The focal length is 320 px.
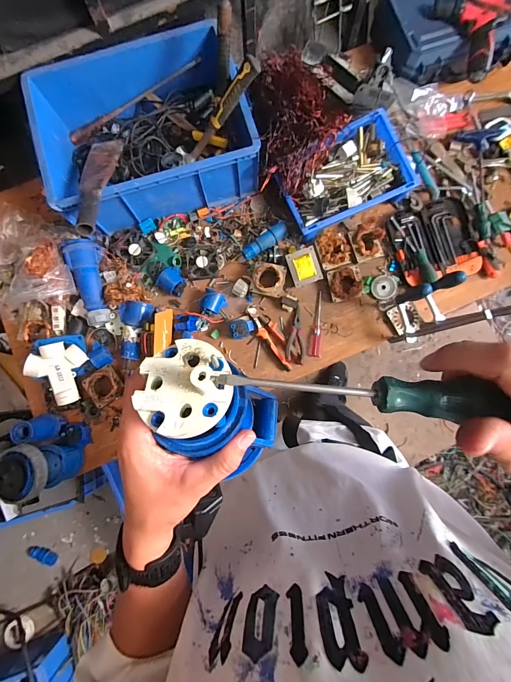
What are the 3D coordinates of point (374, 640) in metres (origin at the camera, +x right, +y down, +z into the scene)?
(0.078, 0.195, 0.214)

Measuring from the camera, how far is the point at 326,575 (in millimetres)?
268

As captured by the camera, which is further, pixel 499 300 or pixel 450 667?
pixel 499 300

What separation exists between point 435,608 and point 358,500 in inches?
5.40

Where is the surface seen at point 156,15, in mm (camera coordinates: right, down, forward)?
(-243, -799, 782)

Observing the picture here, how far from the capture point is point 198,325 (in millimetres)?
825

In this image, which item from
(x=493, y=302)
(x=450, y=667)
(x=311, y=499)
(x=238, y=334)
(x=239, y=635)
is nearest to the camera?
(x=450, y=667)

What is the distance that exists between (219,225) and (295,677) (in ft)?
2.795

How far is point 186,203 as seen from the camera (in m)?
0.860

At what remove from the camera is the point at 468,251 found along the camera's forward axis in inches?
34.09

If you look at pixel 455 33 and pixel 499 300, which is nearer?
pixel 455 33

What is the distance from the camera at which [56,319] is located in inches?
31.79

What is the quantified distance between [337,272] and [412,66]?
0.585 metres

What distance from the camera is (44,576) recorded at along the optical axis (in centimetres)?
143.1

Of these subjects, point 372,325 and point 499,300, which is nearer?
point 372,325

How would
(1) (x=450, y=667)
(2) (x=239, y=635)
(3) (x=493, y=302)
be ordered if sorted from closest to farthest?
(1) (x=450, y=667) → (2) (x=239, y=635) → (3) (x=493, y=302)

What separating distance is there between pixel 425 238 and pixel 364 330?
0.976ft

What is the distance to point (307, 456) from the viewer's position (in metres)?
0.469

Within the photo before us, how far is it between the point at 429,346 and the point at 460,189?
878mm

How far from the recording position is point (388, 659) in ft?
0.658

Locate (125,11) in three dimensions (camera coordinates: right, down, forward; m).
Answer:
(-0.304, -0.771, 0.745)

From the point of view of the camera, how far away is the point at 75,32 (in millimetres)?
750

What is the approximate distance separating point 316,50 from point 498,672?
108.8cm
